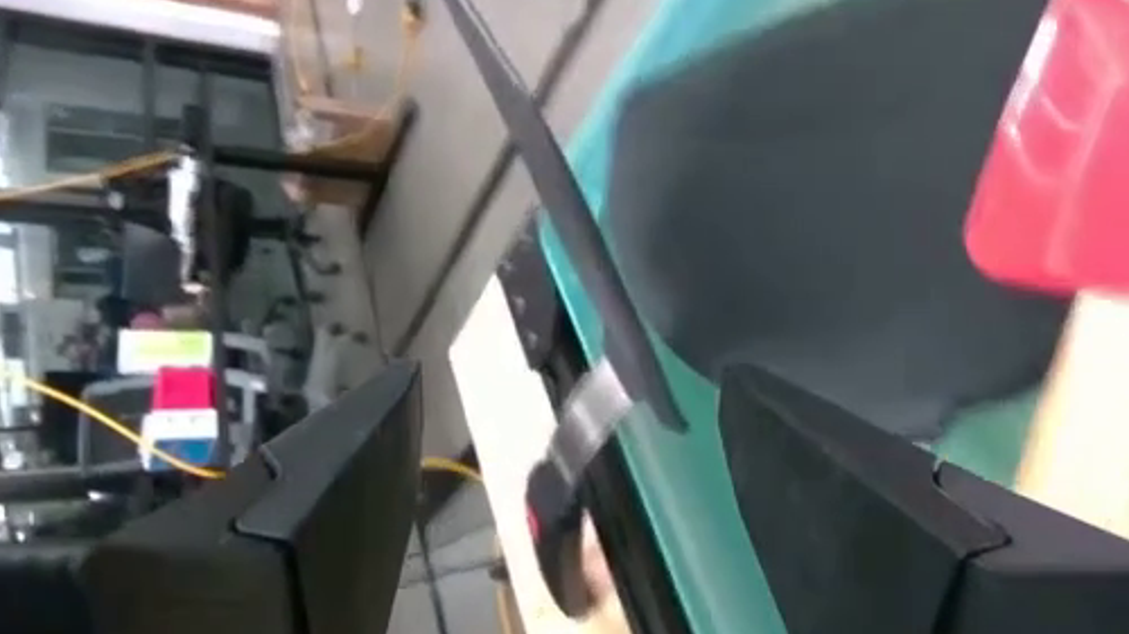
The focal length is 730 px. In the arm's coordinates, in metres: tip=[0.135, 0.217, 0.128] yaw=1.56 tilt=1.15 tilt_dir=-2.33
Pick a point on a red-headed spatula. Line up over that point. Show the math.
Red-headed spatula: at (1107, 116)
Spot straight below the gripper: (1013, 446)
Gap right in the image ~ 0.045 m
Gap up in the image ~ 0.055 m
Image right, in the arm's axes = (cos(yaw), sin(yaw)) = (cos(1.56), sin(1.56)) = (0.011, 1.000)
Image up, in the arm's axes = (-sin(yaw), cos(yaw)) = (-1.000, 0.011)
Move = gap right * image right + gap up * image up = 0.045 * (0.011, 1.000) + 0.055 * (-1.000, 0.011) = (-0.055, 0.046) m
Target = tip + move = (0.135, 0.217) + (-0.055, 0.046) = (0.080, 0.263) m
Length of the move = sqrt((-0.055)**2 + 0.046**2) = 0.072 m
Lined up to begin with (within 0.02 m)? 0.072 >= 0.02, so no
